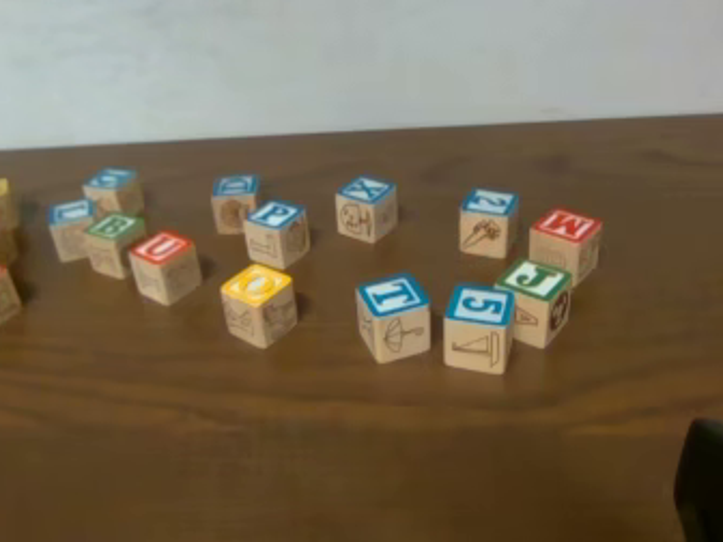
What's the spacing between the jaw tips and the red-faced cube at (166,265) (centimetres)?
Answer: The red-faced cube at (166,265) is 32.8 cm away.
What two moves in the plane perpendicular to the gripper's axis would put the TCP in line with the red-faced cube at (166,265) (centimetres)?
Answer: The gripper should go 8.6 cm left and 11.4 cm down.
